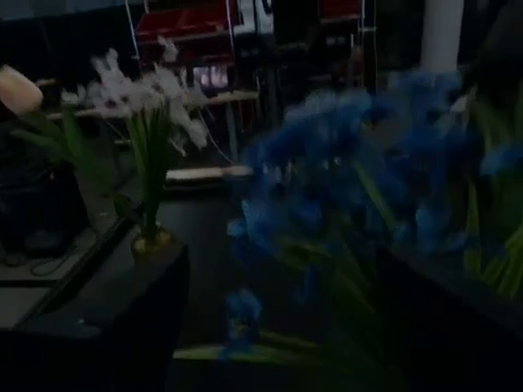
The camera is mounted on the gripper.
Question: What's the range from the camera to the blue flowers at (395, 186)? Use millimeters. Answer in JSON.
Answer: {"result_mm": 156}

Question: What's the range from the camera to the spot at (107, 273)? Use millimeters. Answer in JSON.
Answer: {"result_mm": 573}

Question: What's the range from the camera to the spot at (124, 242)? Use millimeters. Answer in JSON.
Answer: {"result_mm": 662}

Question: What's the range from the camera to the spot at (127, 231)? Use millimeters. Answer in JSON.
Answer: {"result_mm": 700}

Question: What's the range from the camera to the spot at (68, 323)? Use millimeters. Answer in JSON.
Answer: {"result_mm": 59}

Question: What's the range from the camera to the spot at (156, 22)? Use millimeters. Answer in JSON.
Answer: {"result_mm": 3902}

